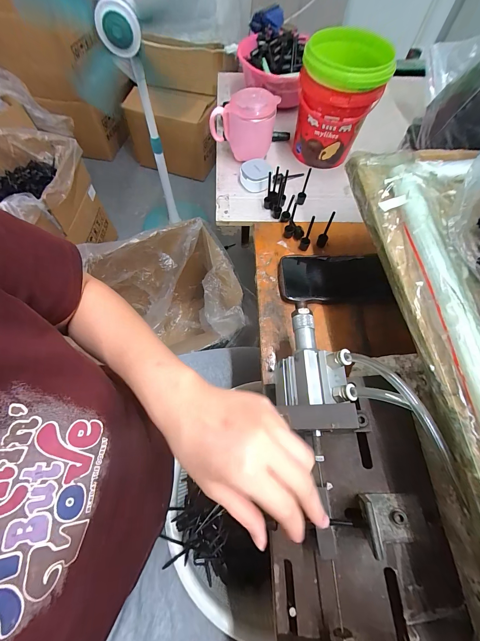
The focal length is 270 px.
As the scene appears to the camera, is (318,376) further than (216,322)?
No

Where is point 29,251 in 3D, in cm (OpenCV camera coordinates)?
(-17.2, -5.6, 21.6)

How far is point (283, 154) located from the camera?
0.527 metres

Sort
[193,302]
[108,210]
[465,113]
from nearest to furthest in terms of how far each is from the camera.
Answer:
[465,113] < [193,302] < [108,210]

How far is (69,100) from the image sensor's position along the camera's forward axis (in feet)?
4.174

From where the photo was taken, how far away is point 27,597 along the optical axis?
14.9 centimetres

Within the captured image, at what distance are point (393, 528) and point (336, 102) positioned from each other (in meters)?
0.536

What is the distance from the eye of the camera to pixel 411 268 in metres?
0.249

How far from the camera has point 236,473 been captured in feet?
0.548

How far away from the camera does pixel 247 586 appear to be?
0.418 metres

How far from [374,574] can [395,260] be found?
27.4 cm

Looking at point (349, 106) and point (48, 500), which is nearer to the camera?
point (48, 500)

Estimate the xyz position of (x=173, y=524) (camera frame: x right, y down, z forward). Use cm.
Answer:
(-10.4, 31.7, 41.4)

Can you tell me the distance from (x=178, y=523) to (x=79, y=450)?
0.308 metres

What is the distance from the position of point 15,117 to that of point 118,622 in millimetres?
1656

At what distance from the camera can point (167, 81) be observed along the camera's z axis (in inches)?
49.31

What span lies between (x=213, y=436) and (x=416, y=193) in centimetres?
30.0

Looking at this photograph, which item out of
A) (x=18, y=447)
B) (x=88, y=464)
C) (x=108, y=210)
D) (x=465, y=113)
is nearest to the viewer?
(x=18, y=447)

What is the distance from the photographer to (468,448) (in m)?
0.186

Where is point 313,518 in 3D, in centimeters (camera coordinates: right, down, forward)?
(5.4, 14.5, 19.7)

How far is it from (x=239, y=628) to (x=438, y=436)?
417 millimetres

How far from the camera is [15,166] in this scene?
3.428 ft

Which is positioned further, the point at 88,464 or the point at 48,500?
the point at 88,464
